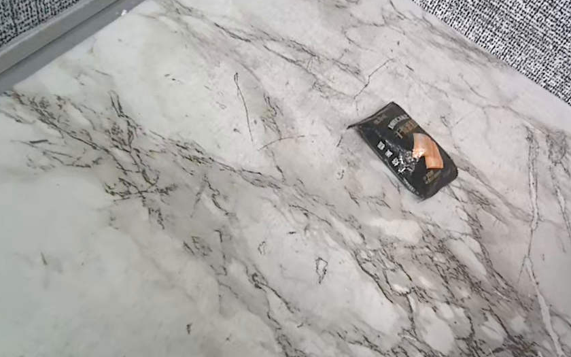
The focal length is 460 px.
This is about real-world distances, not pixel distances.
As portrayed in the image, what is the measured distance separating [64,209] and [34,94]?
0.076m

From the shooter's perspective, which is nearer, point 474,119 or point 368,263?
point 368,263

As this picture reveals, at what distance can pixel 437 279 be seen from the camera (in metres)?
0.292

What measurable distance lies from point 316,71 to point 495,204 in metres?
0.175

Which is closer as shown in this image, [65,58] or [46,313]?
[46,313]

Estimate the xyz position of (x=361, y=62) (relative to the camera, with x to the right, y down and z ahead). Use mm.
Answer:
(69, -93, 398)

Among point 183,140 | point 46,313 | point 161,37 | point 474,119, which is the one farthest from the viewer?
point 474,119

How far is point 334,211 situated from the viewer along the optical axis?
0.299 metres

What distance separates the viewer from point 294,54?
0.376 metres

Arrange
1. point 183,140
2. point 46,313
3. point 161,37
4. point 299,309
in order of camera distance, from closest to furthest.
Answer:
point 46,313 < point 299,309 < point 183,140 < point 161,37

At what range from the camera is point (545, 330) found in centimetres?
29.3

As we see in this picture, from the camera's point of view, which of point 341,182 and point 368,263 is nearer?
point 368,263

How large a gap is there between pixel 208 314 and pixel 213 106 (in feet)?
0.452

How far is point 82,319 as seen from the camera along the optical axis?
0.727ft

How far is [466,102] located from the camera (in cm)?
41.3

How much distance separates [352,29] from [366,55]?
0.101 feet

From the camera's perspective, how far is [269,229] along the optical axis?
10.92 inches

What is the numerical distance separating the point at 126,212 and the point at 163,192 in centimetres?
2.3

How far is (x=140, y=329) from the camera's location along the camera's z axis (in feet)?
0.742

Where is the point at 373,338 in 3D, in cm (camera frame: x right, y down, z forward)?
(5.2, 8.7, 25.5)

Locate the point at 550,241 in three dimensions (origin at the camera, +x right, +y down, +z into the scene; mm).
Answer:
(213, 48, 343)

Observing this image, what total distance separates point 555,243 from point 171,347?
29.8cm

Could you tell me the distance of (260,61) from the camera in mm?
359
